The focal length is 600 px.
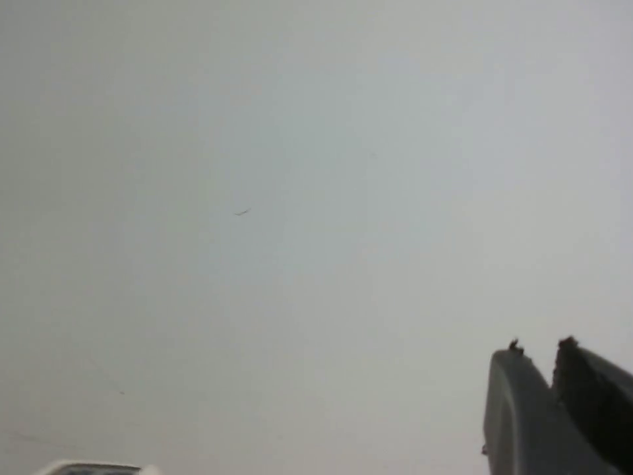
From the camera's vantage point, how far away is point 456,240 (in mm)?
592

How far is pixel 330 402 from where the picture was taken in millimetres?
591

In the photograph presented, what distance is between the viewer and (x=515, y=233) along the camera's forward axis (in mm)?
592

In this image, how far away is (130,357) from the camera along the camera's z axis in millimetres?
591

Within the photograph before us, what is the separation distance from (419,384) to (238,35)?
15.20 inches

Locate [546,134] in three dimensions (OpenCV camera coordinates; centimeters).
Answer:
(22.4, -10.1, 59.2)

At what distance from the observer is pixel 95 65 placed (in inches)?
23.26

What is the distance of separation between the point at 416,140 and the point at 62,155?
1.148 ft

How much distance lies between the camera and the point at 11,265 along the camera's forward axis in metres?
0.59

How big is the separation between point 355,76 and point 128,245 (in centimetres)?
27.9

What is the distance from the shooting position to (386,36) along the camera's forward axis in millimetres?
591

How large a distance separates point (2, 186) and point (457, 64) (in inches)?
18.28

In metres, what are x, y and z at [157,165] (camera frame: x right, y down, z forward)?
(-0.158, -0.072, 0.592)

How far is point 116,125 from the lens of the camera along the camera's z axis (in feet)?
1.94

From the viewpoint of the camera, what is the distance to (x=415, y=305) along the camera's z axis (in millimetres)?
591

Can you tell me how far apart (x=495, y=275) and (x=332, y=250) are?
162mm

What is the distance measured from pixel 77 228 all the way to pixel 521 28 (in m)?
0.48

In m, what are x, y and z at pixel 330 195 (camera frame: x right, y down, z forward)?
(0.014, -0.041, 0.591)
